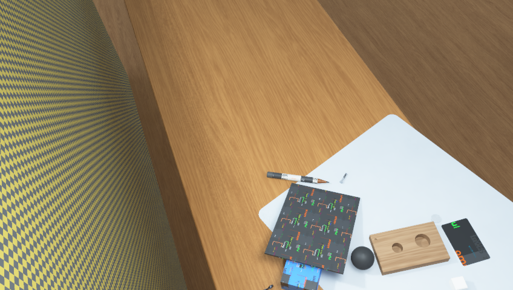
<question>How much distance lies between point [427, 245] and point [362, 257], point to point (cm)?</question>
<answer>14 centimeters</answer>
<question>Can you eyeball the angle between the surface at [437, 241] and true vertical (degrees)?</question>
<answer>90 deg</answer>
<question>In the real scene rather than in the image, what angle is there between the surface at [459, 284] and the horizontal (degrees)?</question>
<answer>0 deg</answer>
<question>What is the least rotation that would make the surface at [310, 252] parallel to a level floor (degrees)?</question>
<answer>14 deg</answer>
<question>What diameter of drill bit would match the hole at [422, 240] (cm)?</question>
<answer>3 centimeters</answer>
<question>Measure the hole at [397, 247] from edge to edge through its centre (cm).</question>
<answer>2 centimeters</answer>
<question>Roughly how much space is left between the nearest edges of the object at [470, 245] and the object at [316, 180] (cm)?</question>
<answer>23 centimeters</answer>
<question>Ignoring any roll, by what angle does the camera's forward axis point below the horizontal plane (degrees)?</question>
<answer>54 deg</answer>
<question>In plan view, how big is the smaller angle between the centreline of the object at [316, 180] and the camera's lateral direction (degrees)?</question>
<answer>12 deg</answer>
